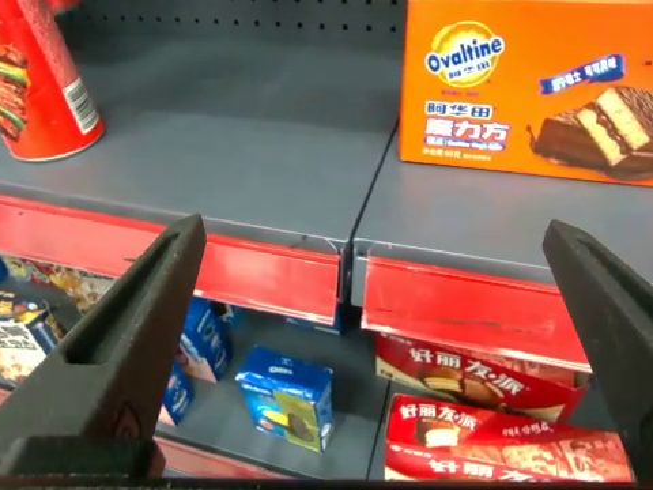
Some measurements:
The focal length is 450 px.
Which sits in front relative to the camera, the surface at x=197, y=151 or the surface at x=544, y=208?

the surface at x=544, y=208

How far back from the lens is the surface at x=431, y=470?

around 18.4 in

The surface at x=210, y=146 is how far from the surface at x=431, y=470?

around 15.6 in

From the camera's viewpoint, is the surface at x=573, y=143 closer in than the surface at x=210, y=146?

yes

